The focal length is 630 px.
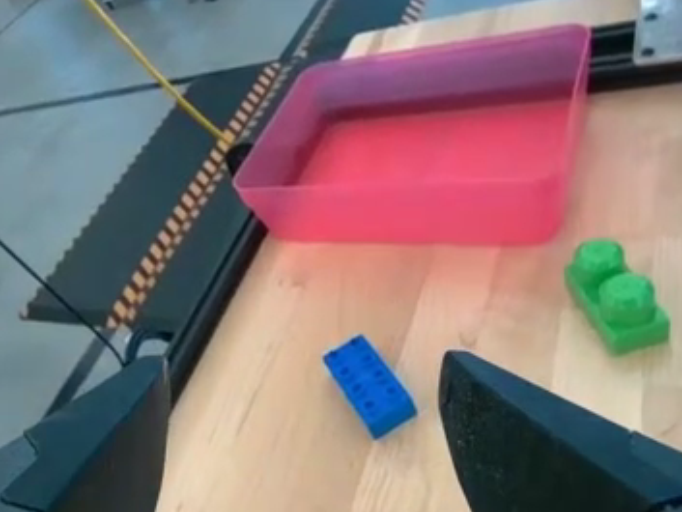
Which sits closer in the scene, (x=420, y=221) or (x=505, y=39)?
(x=420, y=221)

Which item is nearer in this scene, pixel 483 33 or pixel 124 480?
pixel 124 480

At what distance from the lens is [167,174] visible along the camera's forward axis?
2.429m

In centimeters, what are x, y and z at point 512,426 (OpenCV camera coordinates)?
(2.2, 2.2, 8.4)

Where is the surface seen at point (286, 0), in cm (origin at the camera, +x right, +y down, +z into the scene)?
(-29.1, -131.6, 327.1)

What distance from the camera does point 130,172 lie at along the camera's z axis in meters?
2.549

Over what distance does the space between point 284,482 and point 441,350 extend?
132 millimetres

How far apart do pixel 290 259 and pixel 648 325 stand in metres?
0.268

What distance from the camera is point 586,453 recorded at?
7.3 cm

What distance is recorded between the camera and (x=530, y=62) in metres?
0.552

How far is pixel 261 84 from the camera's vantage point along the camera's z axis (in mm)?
2700

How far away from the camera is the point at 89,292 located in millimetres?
2043

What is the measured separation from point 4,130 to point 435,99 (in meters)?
3.558

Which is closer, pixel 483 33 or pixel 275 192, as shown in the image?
pixel 275 192

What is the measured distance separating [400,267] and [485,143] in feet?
0.466

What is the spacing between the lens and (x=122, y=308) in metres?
1.924

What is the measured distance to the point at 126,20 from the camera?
4069mm
